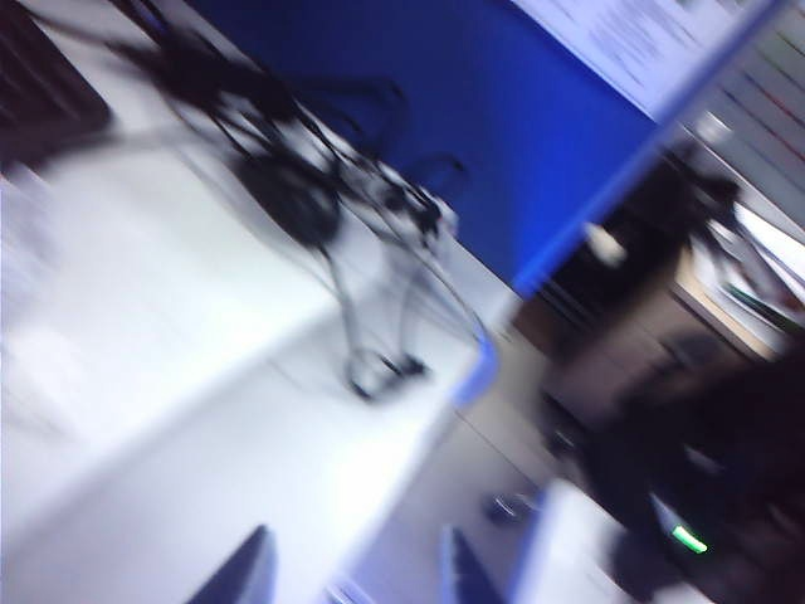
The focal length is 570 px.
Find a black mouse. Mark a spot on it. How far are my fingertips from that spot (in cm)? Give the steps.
Where the fingertips would meet: pixel (357, 532), depth ≈ 9.5 cm
Black mouse: pixel (299, 198), depth ≈ 44.8 cm
Ahead = object depth − fingertip depth = 44.8 − 9.5 = 35.3 cm
Right of the fingertips ≈ -8.0 cm
Down from the fingertips ≈ -12.1 cm
Total distance = √(ahead² + right² + down²) = √(35.3² + (-8.0)² + (-12.1)²) = 38.2 cm
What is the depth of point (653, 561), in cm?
44.1
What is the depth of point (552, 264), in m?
0.684
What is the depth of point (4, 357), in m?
0.297
